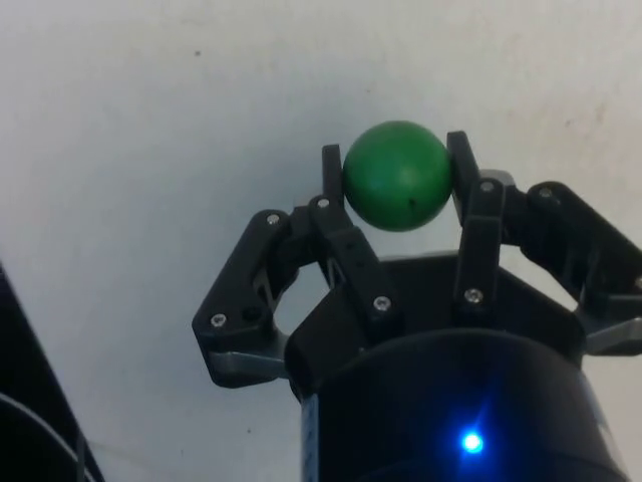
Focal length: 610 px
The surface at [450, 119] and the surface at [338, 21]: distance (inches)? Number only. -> 3.3
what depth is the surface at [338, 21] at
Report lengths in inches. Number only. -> 12.9
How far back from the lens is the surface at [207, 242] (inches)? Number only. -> 16.5
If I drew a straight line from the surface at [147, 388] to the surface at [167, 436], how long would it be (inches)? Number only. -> 2.4
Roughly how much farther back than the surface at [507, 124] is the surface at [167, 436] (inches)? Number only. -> 7.6
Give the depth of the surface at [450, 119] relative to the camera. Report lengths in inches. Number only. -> 13.8
